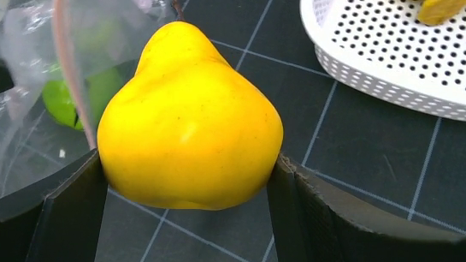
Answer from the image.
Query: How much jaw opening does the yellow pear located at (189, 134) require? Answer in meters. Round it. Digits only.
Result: 0.06
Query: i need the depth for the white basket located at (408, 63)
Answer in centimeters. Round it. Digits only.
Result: 35
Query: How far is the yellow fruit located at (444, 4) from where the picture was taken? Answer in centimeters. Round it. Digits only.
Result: 33
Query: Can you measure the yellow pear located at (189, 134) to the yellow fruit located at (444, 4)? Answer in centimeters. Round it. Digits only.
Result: 35
